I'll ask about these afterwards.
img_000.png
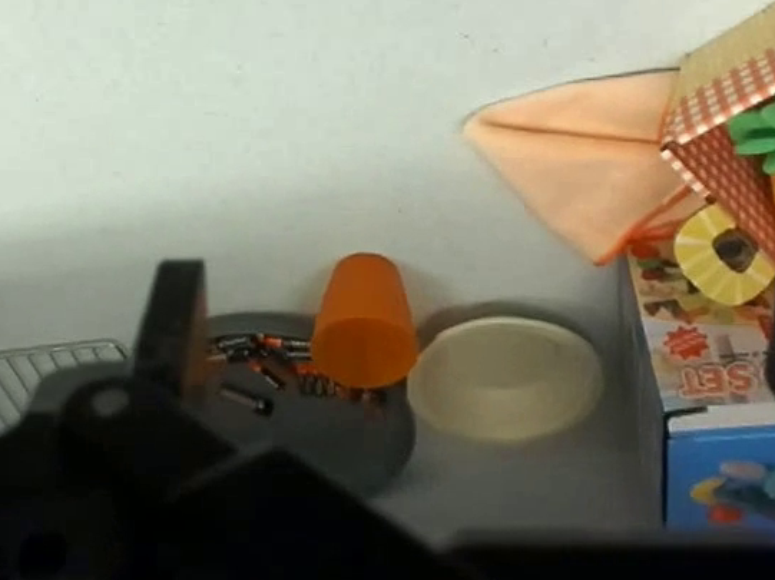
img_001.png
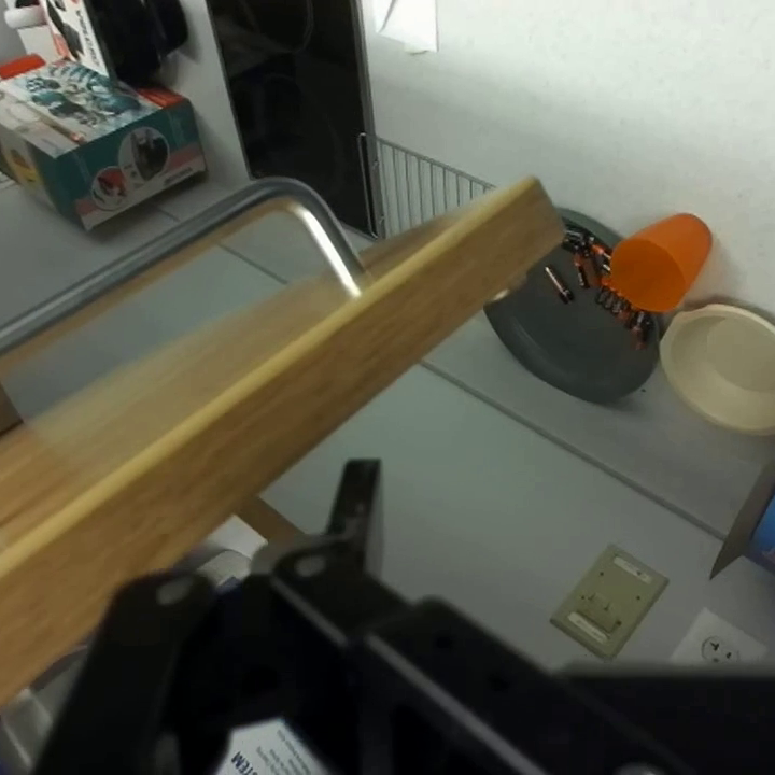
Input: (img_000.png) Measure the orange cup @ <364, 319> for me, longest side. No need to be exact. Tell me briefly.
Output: I'd guess 102 mm.
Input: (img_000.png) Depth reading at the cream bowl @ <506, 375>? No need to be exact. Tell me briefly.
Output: About 875 mm from the camera.
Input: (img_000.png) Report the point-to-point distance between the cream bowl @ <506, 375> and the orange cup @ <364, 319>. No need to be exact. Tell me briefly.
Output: About 191 mm, straight-line.
